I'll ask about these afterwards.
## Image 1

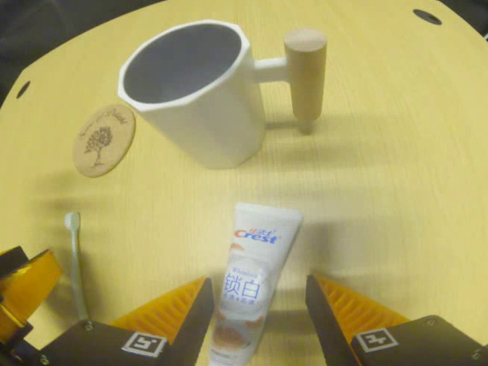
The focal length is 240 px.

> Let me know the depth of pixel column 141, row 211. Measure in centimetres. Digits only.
21.0
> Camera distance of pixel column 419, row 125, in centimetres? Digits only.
18.0
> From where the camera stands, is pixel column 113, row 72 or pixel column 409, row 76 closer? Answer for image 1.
pixel column 409, row 76
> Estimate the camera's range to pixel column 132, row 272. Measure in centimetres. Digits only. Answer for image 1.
19.5
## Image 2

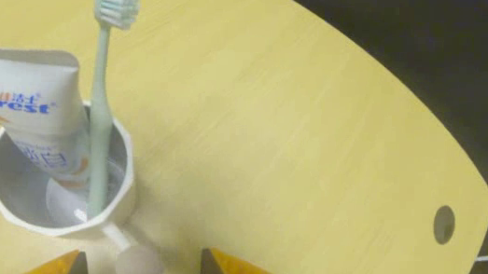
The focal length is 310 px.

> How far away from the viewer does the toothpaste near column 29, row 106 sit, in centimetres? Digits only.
8.2
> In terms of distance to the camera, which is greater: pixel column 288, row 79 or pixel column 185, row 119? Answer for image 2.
pixel column 288, row 79
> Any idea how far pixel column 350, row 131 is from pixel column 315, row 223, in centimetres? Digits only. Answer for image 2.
12.1
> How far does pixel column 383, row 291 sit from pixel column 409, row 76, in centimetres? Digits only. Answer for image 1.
25.1
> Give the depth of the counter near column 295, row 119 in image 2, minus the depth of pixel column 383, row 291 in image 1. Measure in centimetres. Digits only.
15.1
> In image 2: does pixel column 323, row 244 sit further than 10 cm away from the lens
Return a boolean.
True
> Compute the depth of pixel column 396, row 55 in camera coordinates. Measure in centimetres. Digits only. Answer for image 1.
20.4
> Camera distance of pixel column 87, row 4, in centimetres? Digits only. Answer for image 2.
29.5
